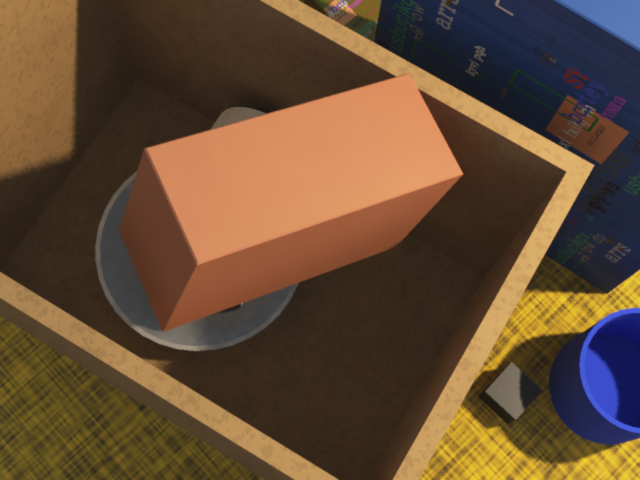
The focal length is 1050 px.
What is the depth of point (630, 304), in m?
0.711
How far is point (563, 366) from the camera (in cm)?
66.2
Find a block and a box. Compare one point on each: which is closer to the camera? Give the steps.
Block: at (510, 393), depth ≈ 66.6 cm
Box: at (282, 197), depth ≈ 46.4 cm
Depths: 46.4 < 66.6
Closer: box
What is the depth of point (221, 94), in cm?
67.5
